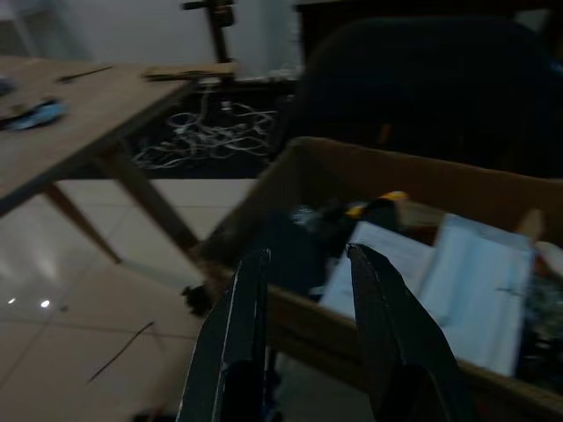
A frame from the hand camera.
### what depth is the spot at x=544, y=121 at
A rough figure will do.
52 cm, roughly.

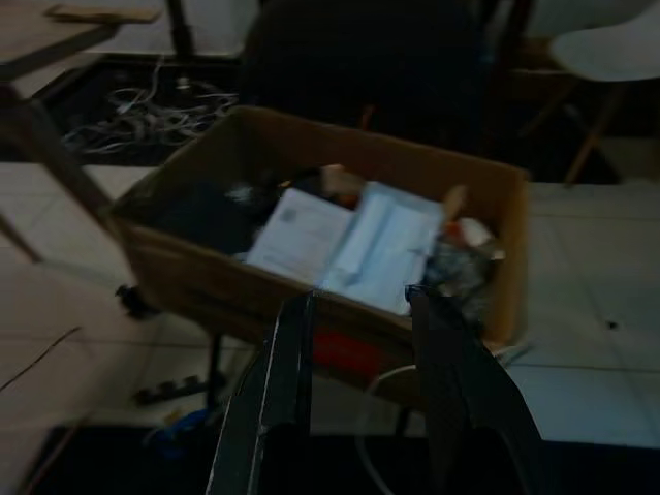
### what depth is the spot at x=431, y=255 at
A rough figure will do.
51 cm, roughly.

